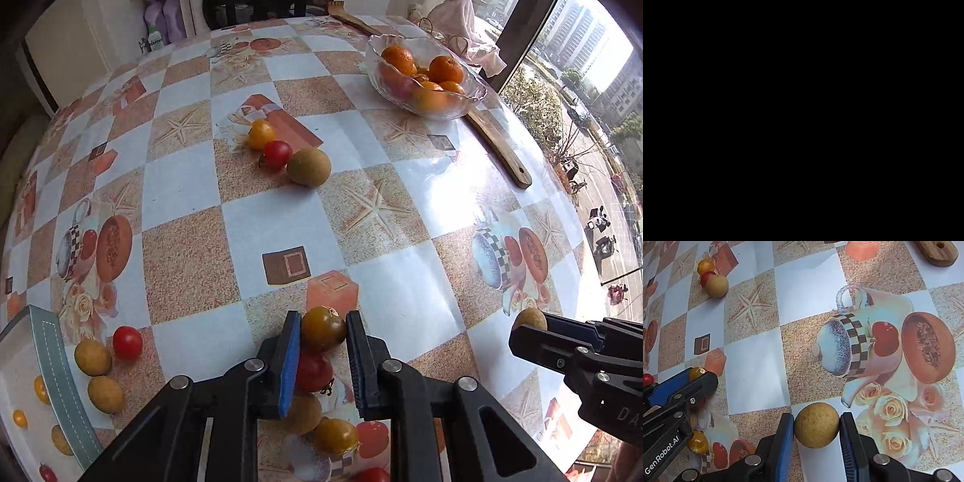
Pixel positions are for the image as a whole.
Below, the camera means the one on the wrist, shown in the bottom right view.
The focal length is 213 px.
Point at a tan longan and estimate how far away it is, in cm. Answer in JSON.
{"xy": [816, 429], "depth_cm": 10.9}
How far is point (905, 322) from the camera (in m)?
0.14
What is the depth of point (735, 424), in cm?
17.3
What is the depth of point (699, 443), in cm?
16.5
